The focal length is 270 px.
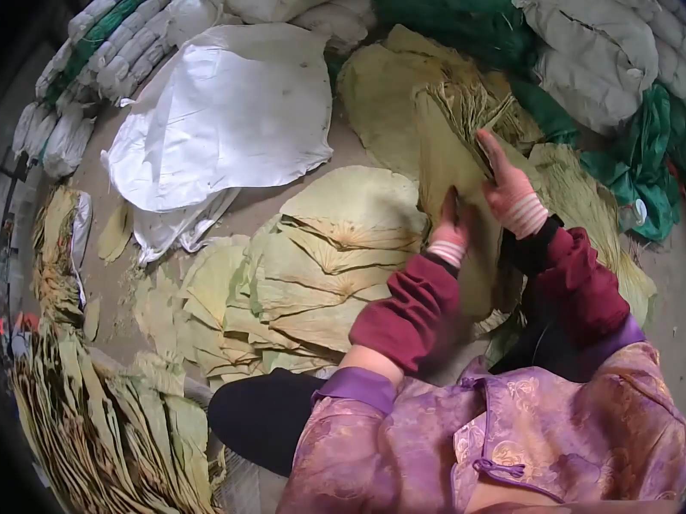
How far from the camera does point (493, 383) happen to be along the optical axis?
20.6 cm

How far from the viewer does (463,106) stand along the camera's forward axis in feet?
1.177

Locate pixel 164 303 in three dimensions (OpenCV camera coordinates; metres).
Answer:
(-0.694, 0.178, 0.841)

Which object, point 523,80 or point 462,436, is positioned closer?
point 462,436

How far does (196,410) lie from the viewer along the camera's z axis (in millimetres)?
382

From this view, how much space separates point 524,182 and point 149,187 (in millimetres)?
1174

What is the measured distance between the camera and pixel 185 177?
2.655 feet

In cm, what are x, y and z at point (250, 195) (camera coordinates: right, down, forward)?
(-32.2, -20.9, 85.7)

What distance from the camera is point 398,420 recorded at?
207mm

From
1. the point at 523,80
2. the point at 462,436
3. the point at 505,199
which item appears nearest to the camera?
the point at 462,436

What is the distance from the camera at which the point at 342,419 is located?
0.804 feet

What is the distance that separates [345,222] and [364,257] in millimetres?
112

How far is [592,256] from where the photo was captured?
21.0cm

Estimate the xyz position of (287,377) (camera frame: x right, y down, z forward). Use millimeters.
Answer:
(-142, 293, 593)

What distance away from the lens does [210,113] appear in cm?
80.8

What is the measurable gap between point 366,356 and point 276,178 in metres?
0.664

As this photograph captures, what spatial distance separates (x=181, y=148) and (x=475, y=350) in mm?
1216

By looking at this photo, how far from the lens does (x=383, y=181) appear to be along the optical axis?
746 mm

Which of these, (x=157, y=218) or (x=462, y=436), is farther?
(x=157, y=218)

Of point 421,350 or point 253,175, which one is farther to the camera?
point 253,175

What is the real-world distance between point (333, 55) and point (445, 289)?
39.46 inches

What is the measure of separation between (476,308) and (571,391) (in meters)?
0.281

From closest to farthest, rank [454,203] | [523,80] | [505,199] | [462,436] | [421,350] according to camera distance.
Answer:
[462,436] → [505,199] → [421,350] → [454,203] → [523,80]
